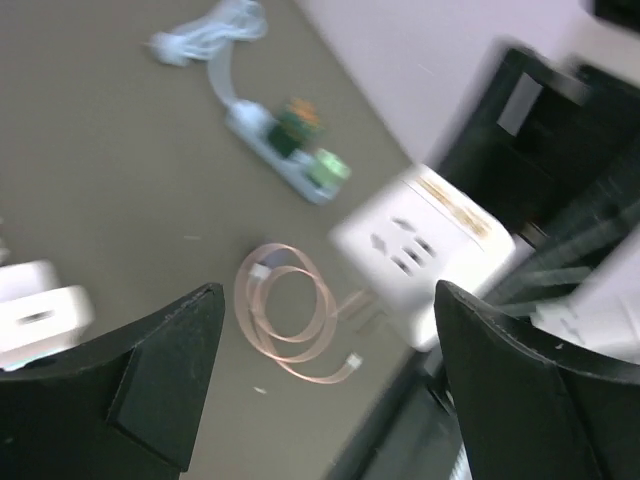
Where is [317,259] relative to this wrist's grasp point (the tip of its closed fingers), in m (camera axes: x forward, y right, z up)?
(0.399, -0.012, -0.007)

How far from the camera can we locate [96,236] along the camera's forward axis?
38.4 centimetres

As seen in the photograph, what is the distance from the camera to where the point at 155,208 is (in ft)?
1.421

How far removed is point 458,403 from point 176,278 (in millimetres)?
358

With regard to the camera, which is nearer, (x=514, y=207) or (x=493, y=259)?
(x=493, y=259)

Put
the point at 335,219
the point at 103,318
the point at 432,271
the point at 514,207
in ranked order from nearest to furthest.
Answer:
the point at 432,271 → the point at 514,207 → the point at 103,318 → the point at 335,219

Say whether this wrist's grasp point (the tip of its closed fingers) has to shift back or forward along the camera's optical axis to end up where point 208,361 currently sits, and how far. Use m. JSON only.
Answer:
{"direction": "back", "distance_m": 0.019}

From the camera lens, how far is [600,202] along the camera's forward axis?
0.169m

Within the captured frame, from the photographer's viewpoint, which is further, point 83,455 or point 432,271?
point 432,271

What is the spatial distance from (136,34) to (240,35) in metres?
0.165

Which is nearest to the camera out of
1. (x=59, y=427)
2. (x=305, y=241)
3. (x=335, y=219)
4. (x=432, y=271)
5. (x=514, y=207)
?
(x=59, y=427)

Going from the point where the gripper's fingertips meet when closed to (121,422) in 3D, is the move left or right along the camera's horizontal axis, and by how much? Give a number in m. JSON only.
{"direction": "left", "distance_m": 0.042}

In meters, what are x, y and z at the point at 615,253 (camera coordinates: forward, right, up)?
(0.184, 0.138, -0.006)

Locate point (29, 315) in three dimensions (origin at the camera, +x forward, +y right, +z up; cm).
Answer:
(25.7, -19.7, -5.0)

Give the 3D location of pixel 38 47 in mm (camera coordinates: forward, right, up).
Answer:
(426, -316, 213)

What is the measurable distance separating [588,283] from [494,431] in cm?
14.4

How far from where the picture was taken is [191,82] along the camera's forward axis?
539 mm

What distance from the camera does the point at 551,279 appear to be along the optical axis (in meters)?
0.188

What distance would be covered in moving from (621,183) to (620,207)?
0.034 feet

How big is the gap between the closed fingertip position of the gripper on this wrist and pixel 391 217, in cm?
4.7

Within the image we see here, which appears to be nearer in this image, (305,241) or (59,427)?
(59,427)

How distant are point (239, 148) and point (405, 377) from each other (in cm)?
40.2

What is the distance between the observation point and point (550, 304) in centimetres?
20.4

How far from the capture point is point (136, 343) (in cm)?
8.7

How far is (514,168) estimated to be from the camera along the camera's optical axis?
0.726ft

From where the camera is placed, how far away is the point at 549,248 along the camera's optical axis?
0.174 metres

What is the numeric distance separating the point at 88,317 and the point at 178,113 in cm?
28.1
